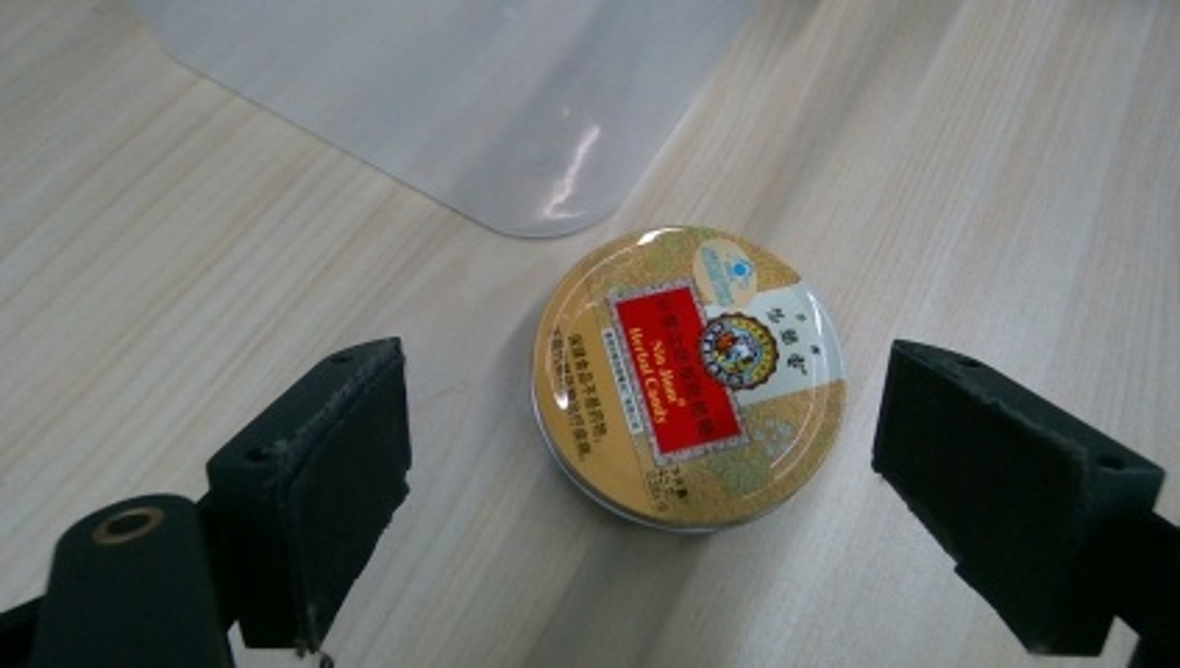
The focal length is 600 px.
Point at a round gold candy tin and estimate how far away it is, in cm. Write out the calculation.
Pixel: (691, 363)
Opposite edges: (535, 379), (841, 379)
Size in pixels = 841 - 535 = 306 px
Real size ≈ 6.8 cm
Depth = focal length × real size / size in pixels = 600 × 6.8 / 306 = 13.3 cm
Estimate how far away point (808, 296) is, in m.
0.14
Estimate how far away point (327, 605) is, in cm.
6.9
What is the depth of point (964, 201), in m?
0.18
